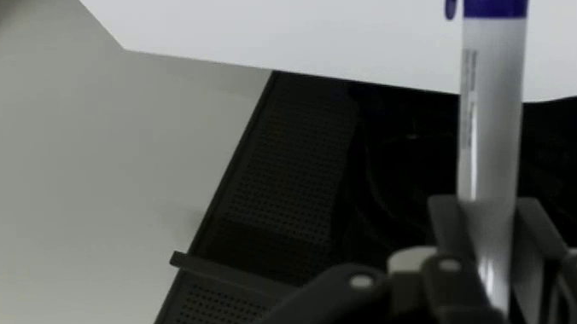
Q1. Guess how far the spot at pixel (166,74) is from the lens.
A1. About 115.2cm from the camera.

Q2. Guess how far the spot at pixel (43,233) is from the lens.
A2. About 107.7cm from the camera.

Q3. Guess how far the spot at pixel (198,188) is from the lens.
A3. About 103.5cm from the camera.

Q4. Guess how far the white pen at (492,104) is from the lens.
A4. About 14.2cm from the camera.

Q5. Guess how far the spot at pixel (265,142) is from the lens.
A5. About 96.0cm from the camera.

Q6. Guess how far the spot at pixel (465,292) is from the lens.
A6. About 11.4cm from the camera.

